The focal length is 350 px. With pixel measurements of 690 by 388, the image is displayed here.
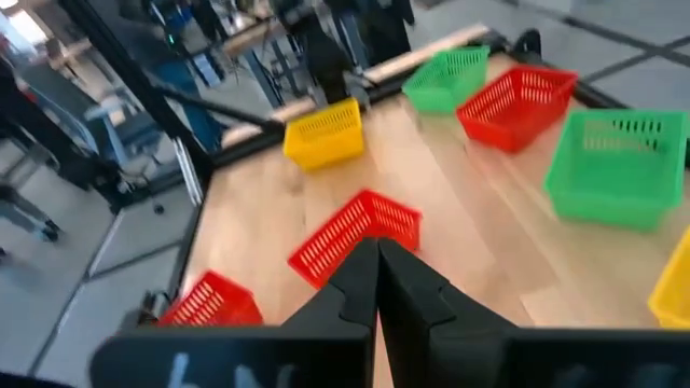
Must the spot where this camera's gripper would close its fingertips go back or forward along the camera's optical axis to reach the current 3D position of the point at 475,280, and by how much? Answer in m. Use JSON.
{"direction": "forward", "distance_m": 0.289}

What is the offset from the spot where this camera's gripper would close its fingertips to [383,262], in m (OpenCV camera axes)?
(-0.001, -0.002, -0.024)

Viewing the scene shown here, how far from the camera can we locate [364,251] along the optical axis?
89 mm

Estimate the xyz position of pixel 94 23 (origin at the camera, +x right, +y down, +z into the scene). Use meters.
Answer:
(-0.477, -0.326, 0.655)

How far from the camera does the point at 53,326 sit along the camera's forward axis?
86.84 inches

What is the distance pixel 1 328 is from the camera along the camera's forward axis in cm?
240.8

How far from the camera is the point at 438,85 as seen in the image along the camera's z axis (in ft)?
2.41

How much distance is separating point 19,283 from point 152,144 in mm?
1632

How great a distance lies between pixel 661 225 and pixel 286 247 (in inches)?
18.79

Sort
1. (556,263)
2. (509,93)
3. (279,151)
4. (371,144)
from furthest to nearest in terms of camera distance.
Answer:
(279,151) > (371,144) > (509,93) > (556,263)

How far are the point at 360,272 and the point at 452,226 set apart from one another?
0.41 metres

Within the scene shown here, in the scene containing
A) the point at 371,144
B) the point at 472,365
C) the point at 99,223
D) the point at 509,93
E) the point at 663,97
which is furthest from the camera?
the point at 99,223

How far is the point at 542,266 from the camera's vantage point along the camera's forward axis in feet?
1.25

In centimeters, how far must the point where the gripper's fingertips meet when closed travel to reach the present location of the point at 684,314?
33.9

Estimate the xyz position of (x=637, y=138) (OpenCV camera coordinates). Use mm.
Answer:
(368, -69, 430)

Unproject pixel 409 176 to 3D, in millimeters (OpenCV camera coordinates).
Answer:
(107, -29, 571)

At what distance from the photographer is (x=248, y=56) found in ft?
6.64

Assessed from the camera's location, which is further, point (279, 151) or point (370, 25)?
point (370, 25)

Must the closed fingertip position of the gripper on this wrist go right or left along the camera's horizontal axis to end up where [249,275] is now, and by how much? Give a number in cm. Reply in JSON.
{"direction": "left", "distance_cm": 16.1}

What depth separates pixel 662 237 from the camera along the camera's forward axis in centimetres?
35.3

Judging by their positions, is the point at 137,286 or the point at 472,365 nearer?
the point at 472,365

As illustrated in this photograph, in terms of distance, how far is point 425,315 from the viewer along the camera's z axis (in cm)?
6.1

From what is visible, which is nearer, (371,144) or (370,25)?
(371,144)

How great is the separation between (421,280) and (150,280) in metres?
2.45

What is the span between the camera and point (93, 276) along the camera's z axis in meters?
2.43

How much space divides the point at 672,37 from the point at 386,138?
235.0 cm

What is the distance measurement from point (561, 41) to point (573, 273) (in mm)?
2567
